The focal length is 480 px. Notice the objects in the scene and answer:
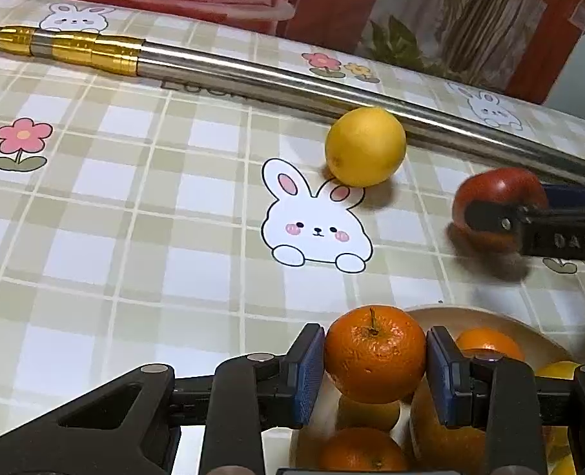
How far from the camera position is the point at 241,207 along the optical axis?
11.79 inches

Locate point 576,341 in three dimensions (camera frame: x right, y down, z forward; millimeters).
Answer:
(195, 75, 289)

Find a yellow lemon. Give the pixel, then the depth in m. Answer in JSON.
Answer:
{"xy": [366, 146], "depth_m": 0.308}

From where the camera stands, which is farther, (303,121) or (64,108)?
(303,121)

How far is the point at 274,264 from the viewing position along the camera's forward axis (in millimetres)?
275

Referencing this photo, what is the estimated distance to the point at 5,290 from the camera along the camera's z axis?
0.706 feet

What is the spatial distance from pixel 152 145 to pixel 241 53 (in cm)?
17.3

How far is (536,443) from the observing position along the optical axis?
6.3 cm

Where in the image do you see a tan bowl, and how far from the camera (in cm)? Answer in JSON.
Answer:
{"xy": [484, 317], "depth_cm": 25.1}

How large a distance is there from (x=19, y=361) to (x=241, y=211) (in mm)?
159

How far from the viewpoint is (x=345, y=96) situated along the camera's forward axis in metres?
0.380

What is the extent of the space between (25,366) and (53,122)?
0.181 metres

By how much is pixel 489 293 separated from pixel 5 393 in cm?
29.1

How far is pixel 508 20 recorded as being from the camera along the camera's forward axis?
0.674 metres

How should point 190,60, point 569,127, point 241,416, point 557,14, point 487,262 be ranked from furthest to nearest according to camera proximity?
point 557,14, point 569,127, point 190,60, point 487,262, point 241,416

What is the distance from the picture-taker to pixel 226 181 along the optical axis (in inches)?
12.26

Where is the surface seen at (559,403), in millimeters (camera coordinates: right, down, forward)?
(55, 36, 87)

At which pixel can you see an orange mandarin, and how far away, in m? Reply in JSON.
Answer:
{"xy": [374, 341], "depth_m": 0.139}

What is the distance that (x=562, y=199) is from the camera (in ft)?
0.991

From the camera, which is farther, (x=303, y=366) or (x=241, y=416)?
(x=303, y=366)
